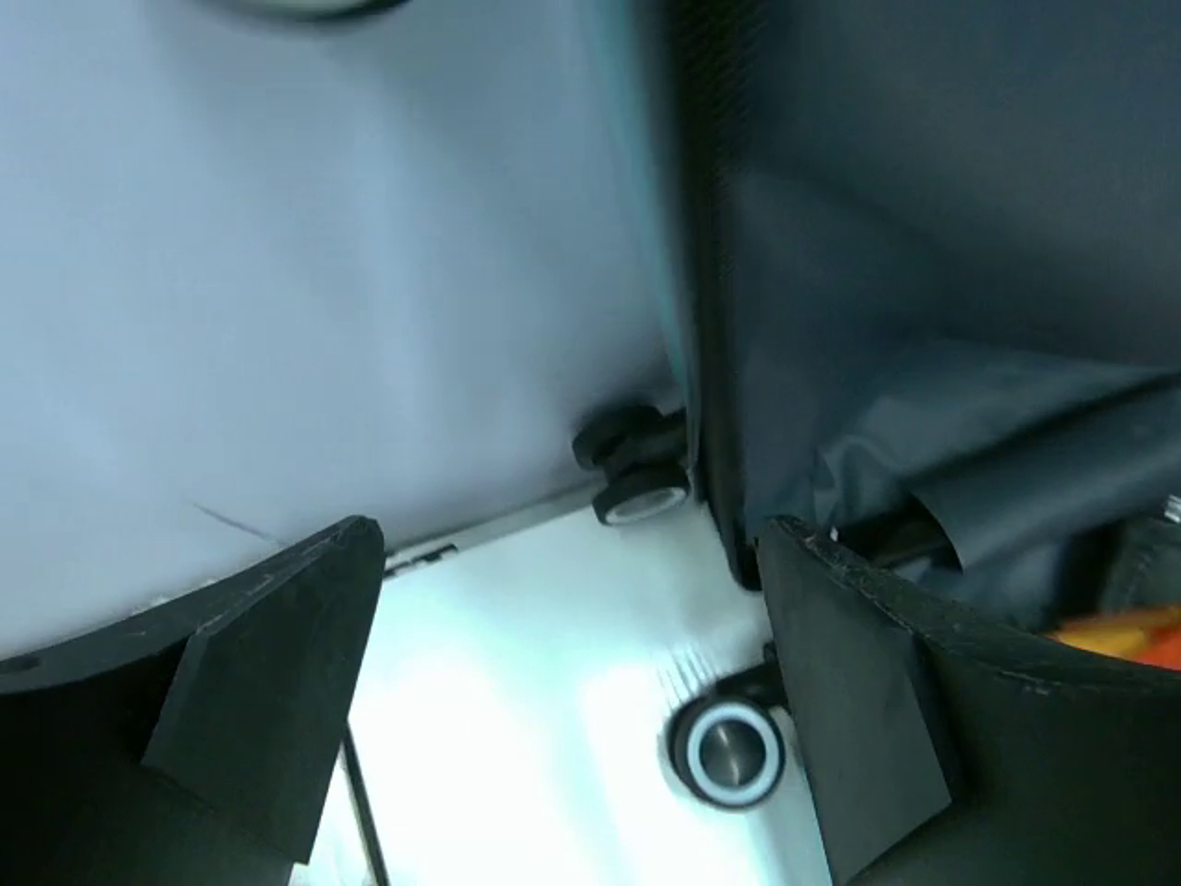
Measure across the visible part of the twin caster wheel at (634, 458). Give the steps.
Physical size ~ 6.3 cm
Endpoints: (622, 406), (649, 517)
Apparent size = sqrt((649 - 622)**2 + (517 - 406)**2) = 114 px
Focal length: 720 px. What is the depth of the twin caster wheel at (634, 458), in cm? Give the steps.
Distance = focal length * physical size / apparent size = 720 * 6.3 / 114 = 39.8 cm
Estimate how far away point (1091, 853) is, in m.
0.06
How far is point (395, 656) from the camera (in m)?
0.41
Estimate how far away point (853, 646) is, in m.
0.10
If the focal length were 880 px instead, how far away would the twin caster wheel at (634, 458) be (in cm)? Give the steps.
Distance = focal length * physical size / apparent size = 880 * 6.3 / 114 = 48.6 cm
